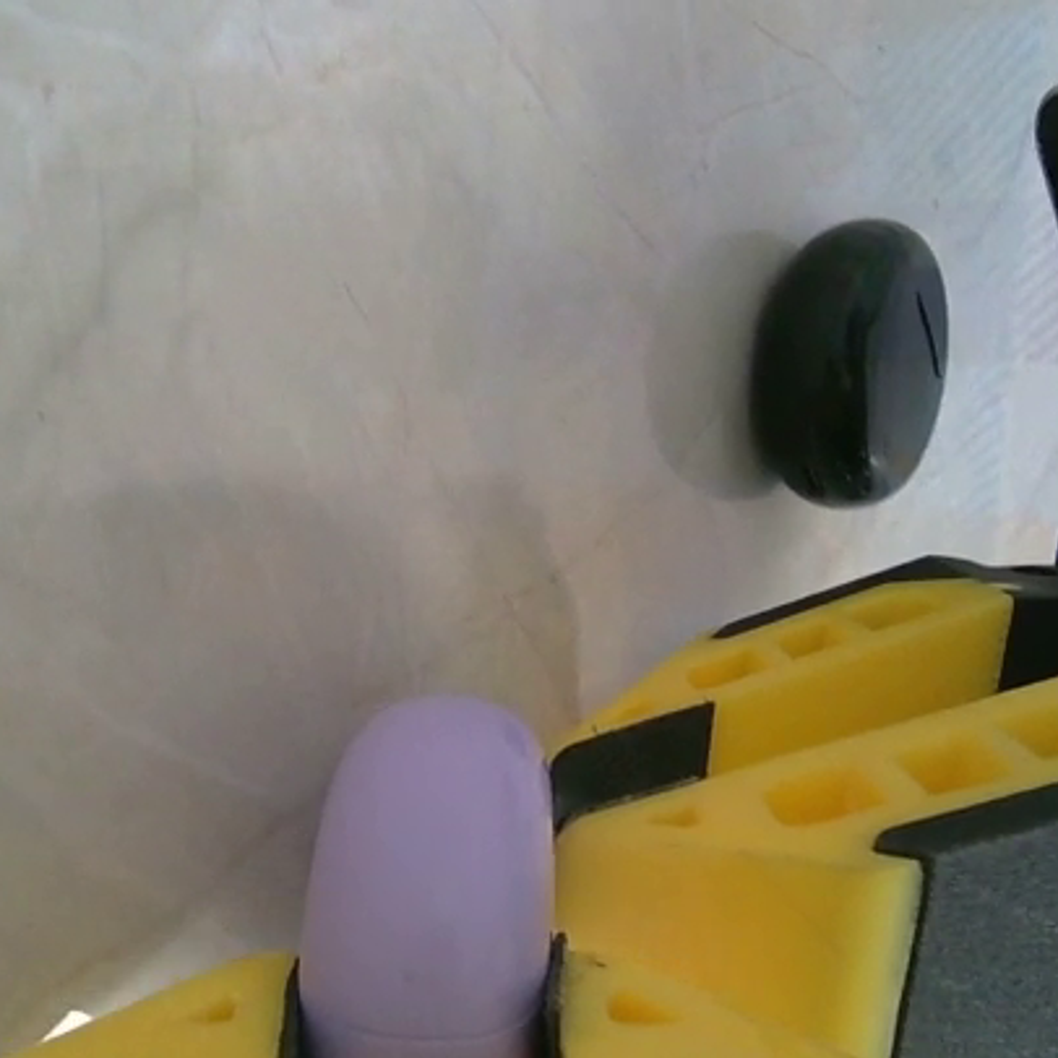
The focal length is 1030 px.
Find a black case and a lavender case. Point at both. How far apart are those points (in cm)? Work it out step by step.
Black case: pixel (850, 363), depth ≈ 16.3 cm
Lavender case: pixel (426, 861), depth ≈ 7.7 cm
Offset across the image ≈ 9.1 cm
Depth offset = 16.3 - 7.7 = 8.6 cm
Distance = sqrt(offset across the image^2 + depth offset^2) = sqrt(9.1^2 + 8.6^2) = 12.5 cm
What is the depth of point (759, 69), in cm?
16.1
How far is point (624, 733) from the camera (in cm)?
12.9
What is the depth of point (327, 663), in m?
0.111
